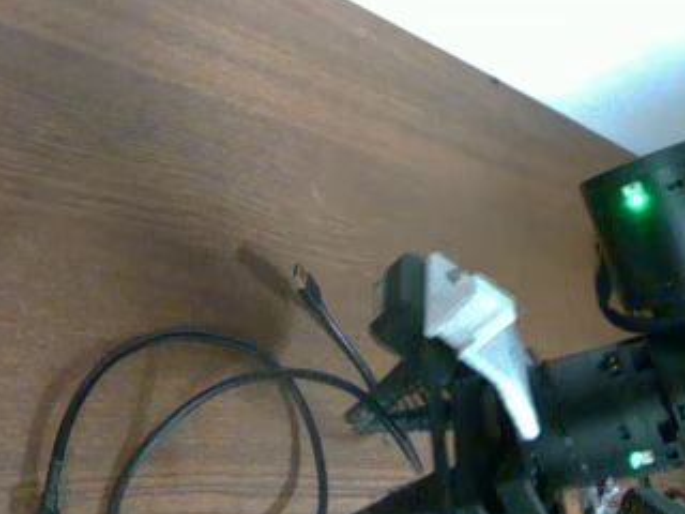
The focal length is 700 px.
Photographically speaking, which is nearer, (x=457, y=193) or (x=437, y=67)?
(x=457, y=193)

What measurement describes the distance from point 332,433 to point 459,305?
19.4 centimetres

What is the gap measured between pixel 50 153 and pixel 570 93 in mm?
600

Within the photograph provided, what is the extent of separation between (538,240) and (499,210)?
2.41 inches

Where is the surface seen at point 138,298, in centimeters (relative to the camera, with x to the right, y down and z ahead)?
(-11.1, 2.3, 37.0)

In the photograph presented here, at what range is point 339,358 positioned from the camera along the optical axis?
459 millimetres

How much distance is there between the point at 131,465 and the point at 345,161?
0.28m

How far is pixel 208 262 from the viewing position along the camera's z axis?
16.19 inches

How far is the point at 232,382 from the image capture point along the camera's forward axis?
39.1cm

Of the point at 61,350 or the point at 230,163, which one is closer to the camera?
the point at 61,350

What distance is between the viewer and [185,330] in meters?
0.38

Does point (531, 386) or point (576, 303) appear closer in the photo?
point (531, 386)

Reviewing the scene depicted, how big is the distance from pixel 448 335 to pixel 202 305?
178 millimetres

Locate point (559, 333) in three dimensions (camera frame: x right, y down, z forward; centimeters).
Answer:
(20.2, 7.2, 66.4)

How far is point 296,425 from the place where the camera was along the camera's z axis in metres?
0.42

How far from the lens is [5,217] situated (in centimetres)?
33.3

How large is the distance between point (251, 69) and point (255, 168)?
0.256 feet

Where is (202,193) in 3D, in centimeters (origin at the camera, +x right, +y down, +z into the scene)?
(-8.7, -3.9, 42.4)

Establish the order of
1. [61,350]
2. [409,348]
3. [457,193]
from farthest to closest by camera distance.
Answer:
[457,193]
[61,350]
[409,348]

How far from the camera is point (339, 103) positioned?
1.790ft

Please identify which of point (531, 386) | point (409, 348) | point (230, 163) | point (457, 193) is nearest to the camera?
point (409, 348)

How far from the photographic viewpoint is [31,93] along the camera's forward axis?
36.5 cm

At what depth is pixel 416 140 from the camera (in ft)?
1.98
